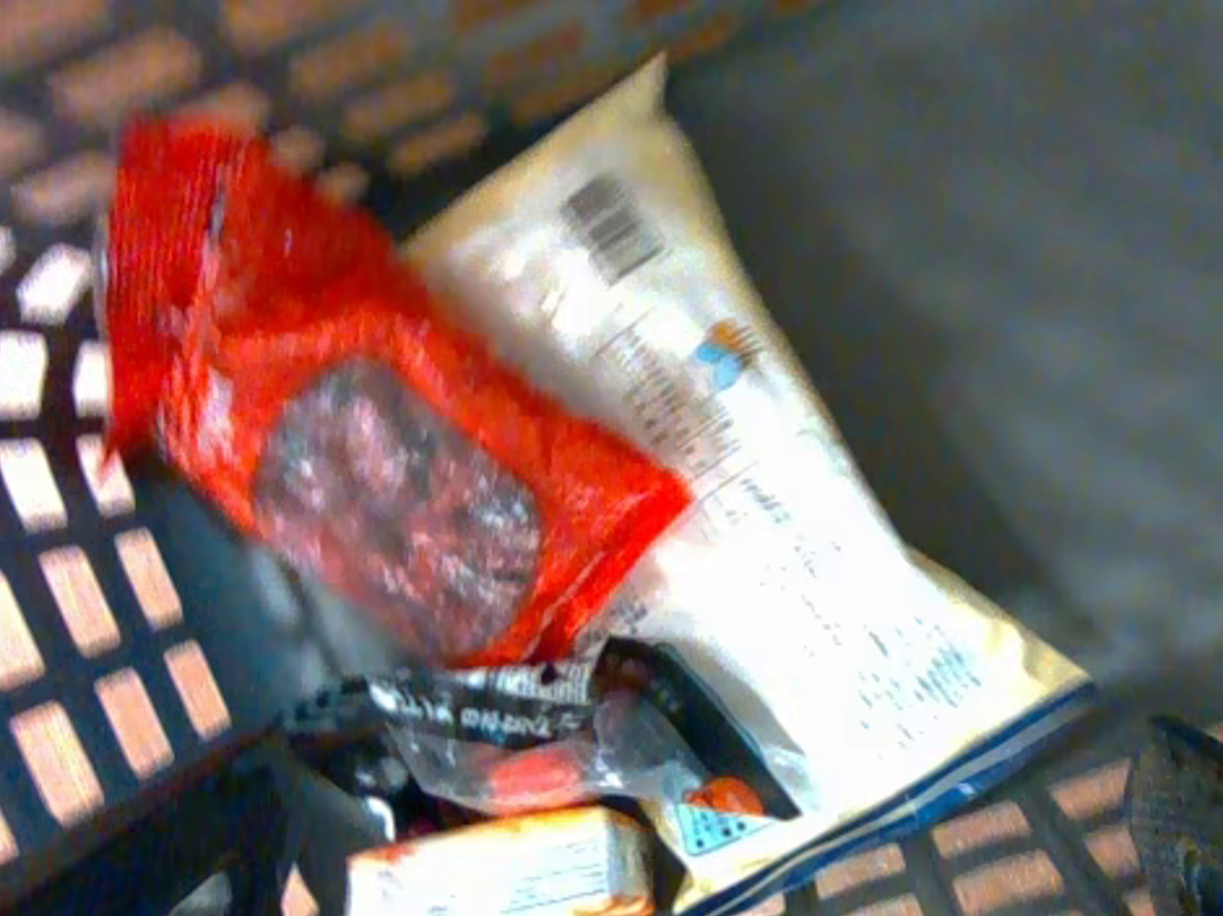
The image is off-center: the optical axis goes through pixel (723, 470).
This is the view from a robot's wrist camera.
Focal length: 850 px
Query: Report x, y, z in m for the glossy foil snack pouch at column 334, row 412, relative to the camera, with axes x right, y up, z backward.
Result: [-0.092, 0.014, -0.200]
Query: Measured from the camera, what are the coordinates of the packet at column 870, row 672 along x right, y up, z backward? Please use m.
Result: [0.038, -0.051, -0.214]
